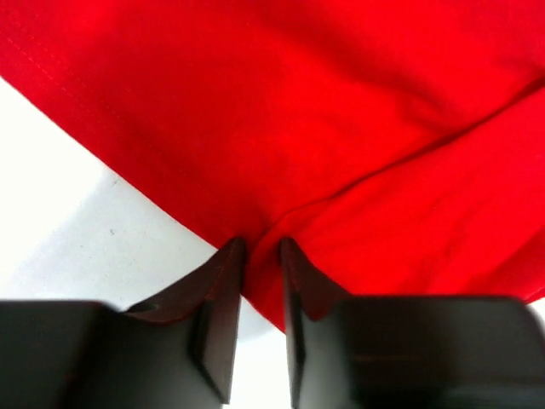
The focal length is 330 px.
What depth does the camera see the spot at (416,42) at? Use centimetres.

Close to 11 cm.

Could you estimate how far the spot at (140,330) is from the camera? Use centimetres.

Around 4 cm.

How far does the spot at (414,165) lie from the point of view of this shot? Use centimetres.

I'd say 13 cm.

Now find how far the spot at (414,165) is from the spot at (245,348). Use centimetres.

I get 13 cm.

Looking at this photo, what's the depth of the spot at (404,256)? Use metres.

Roughly 0.15 m.

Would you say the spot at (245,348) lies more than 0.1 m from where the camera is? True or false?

true

